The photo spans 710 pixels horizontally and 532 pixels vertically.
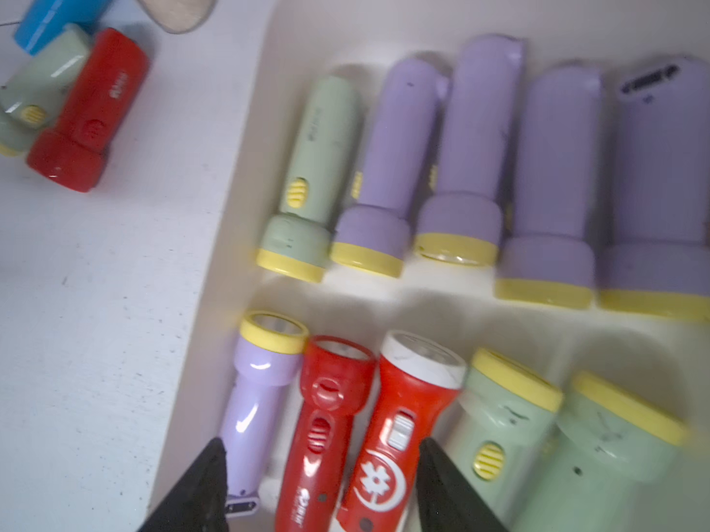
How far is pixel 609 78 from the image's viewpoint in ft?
0.64

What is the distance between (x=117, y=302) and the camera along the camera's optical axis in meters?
0.26

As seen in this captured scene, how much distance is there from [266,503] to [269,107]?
25.1cm

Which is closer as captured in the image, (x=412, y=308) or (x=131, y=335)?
(x=412, y=308)

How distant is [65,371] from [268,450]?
208 millimetres

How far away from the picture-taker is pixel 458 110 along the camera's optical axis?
0.19 metres

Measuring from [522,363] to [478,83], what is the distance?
0.16 m

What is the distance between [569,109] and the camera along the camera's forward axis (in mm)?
184

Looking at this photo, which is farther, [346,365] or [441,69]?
[441,69]

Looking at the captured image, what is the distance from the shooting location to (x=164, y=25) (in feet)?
0.83

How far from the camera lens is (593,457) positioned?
17.3 centimetres

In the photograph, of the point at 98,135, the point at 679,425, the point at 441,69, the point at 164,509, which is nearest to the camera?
the point at 164,509

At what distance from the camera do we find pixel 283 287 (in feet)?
0.78

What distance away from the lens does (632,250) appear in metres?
0.18

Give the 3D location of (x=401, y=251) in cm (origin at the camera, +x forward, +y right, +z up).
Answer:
(18.9, 2.5, 0.8)

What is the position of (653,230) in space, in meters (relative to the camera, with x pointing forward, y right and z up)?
(0.175, 0.144, 0.016)

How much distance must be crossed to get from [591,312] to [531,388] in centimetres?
7.3

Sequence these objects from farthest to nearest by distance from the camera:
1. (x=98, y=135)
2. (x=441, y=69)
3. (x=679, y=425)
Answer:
(x=98, y=135) → (x=441, y=69) → (x=679, y=425)

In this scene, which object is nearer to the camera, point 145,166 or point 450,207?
point 450,207

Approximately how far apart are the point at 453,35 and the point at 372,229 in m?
0.12

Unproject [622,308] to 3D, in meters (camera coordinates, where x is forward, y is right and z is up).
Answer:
(0.178, 0.132, -0.020)

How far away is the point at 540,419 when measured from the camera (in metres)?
0.17

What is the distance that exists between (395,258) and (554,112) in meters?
0.11
